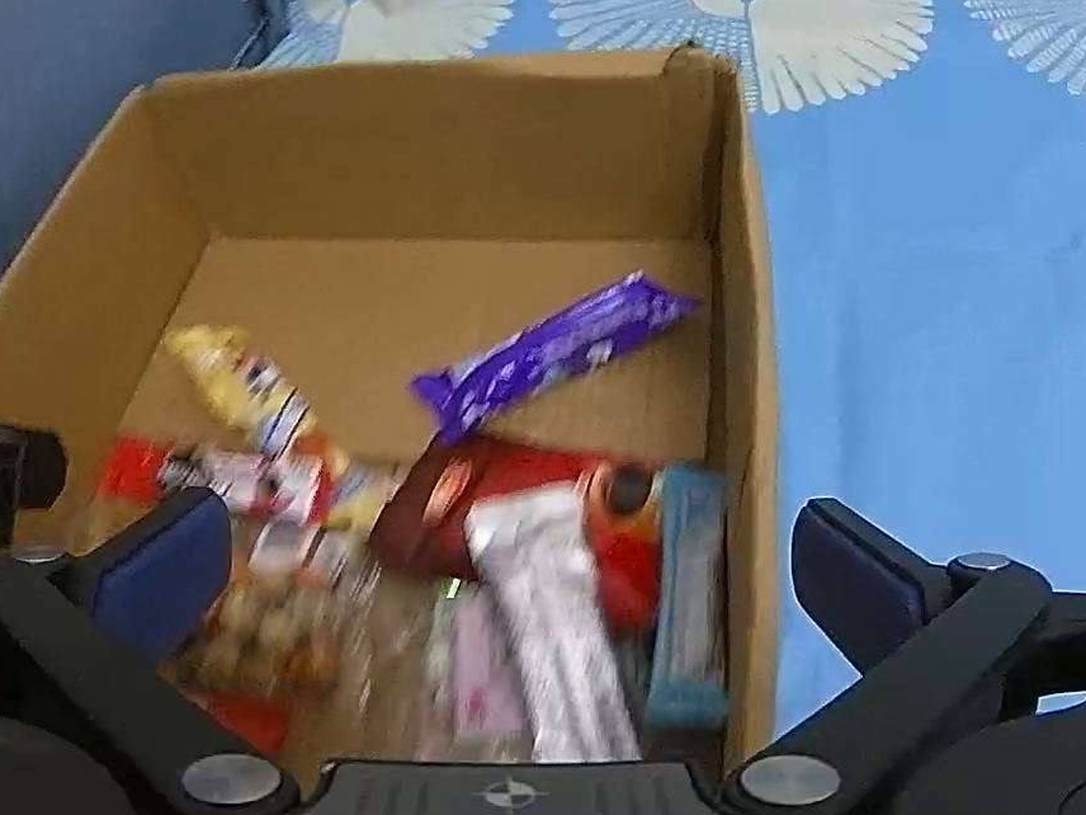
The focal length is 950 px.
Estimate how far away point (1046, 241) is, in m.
0.438
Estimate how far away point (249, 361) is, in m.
0.393
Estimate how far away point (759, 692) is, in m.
0.198
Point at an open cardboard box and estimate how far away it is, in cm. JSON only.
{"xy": [419, 152], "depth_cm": 43.8}
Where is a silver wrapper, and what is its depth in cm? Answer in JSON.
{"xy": [553, 611], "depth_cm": 29.2}
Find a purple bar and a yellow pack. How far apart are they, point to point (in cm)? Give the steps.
Purple bar: at (558, 362), depth ≈ 38.6 cm
Yellow pack: at (241, 377), depth ≈ 38.9 cm
Difference in the image plane ≈ 13.3 cm
Depth difference = 38.9 - 38.6 = 0.3 cm
Total distance = √(difference in the image plane² + depth difference²) = √(13.3² + 0.3²) = 13.3 cm
